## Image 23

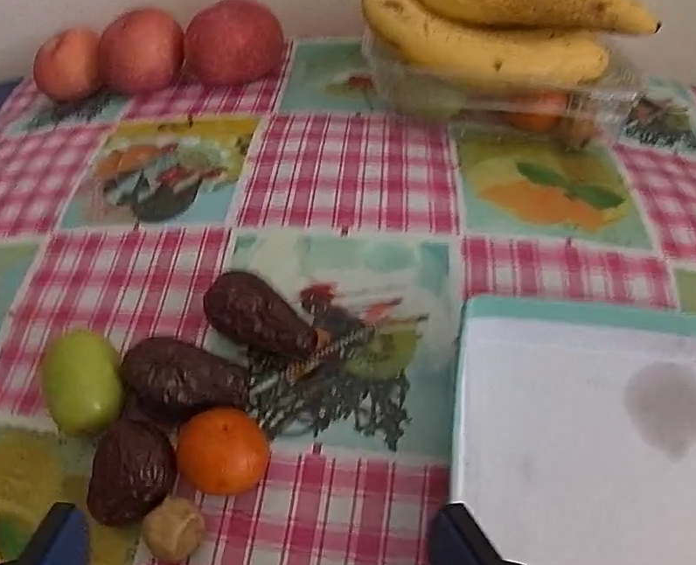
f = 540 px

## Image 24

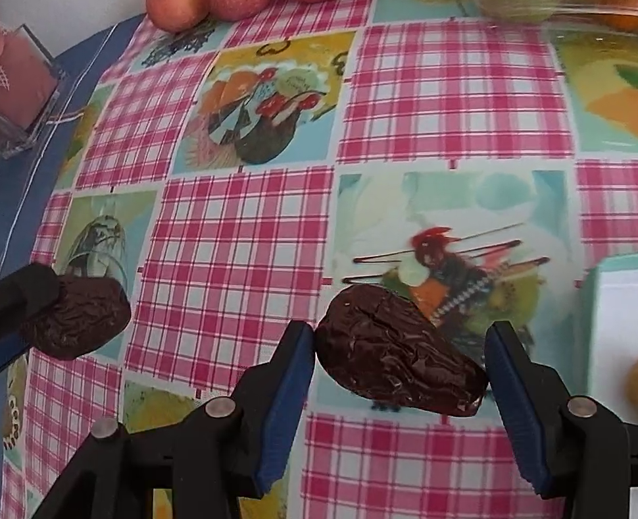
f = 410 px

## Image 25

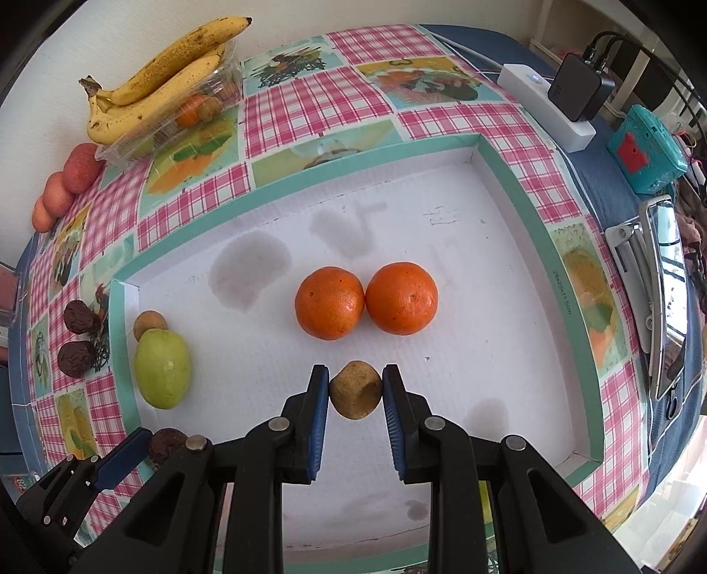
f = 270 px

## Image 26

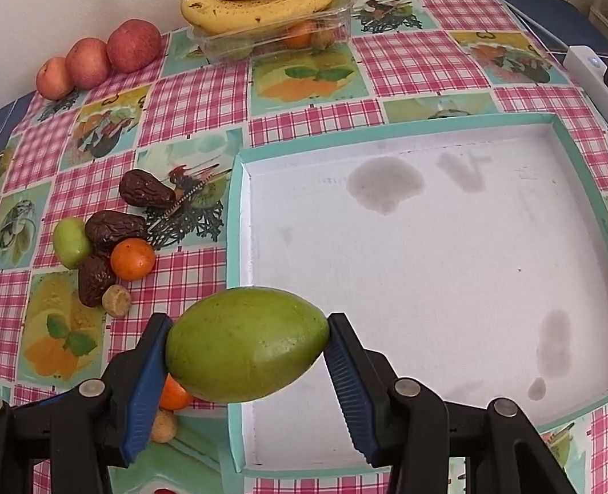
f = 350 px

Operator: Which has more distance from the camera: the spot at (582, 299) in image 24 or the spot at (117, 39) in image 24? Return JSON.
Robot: {"value": "spot at (117, 39) in image 24"}
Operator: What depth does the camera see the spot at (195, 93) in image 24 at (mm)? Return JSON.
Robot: {"value_mm": 275}
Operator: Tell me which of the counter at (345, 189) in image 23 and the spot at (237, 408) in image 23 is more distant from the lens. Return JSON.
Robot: {"value": "counter at (345, 189) in image 23"}
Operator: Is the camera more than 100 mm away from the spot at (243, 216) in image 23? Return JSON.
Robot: {"value": true}
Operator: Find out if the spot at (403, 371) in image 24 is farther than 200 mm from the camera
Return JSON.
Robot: {"value": false}
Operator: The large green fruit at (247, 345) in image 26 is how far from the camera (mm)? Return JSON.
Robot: {"value_mm": 95}
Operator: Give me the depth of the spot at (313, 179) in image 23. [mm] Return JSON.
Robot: {"value_mm": 311}
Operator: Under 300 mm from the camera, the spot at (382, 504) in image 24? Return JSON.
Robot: {"value": true}
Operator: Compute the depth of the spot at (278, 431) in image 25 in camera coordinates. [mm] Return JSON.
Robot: {"value_mm": 72}
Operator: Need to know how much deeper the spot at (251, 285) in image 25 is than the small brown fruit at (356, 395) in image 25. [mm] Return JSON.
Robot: {"value_mm": 50}
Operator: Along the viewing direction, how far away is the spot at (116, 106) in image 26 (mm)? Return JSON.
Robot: {"value_mm": 361}
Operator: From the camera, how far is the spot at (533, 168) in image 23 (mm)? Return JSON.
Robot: {"value_mm": 317}
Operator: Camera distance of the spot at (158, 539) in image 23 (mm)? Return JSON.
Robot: {"value_mm": 170}
